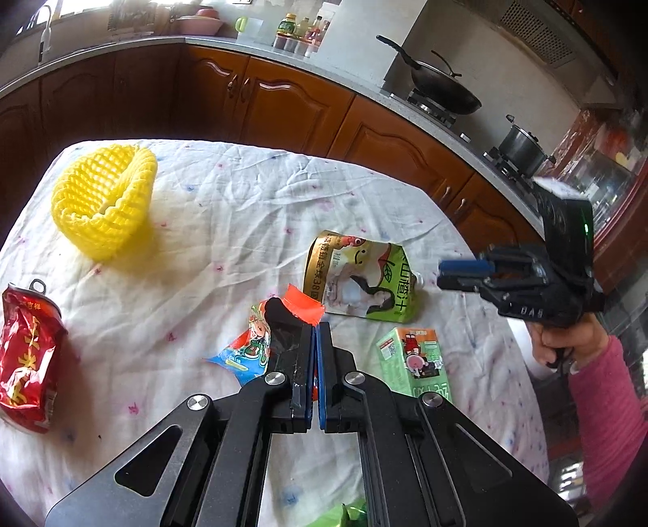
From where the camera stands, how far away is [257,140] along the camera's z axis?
0.906 m

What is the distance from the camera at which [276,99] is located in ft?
2.517

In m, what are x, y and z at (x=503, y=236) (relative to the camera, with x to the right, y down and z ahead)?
(0.677, -0.107, 0.692)

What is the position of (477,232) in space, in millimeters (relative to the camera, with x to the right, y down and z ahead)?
(585, -121, 738)

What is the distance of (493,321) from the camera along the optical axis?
0.948 feet

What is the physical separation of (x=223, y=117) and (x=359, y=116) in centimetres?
59.0

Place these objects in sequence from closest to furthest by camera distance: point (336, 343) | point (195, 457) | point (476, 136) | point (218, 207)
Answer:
point (195, 457) → point (336, 343) → point (218, 207) → point (476, 136)

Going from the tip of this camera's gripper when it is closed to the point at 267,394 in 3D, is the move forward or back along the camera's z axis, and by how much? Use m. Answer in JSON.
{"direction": "back", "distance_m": 0.061}

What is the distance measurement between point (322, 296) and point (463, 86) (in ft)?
3.120

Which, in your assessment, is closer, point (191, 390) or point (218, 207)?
point (191, 390)

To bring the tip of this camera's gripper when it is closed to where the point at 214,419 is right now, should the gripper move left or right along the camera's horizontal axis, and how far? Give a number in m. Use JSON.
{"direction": "left", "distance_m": 0.030}

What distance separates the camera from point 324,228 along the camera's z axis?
26.9cm

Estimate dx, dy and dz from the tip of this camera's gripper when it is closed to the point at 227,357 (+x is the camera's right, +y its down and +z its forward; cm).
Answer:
(-5.1, 2.1, 1.0)

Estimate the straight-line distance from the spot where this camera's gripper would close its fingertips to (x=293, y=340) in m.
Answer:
0.013

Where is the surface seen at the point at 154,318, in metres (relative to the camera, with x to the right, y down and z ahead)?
(-0.110, 0.036, 0.147)

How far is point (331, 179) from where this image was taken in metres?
0.342

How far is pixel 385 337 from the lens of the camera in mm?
190

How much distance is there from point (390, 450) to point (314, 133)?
0.913 m

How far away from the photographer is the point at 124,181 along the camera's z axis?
15.2cm

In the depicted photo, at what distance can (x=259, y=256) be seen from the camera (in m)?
0.215

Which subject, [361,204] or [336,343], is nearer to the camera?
[336,343]

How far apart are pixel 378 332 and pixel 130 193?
0.743 feet

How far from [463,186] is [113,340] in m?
0.891

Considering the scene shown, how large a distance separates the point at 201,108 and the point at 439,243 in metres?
1.121

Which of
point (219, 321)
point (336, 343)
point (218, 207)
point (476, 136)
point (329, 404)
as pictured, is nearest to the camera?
point (329, 404)

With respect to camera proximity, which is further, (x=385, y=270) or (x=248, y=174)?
(x=248, y=174)

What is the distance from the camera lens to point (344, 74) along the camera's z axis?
709mm
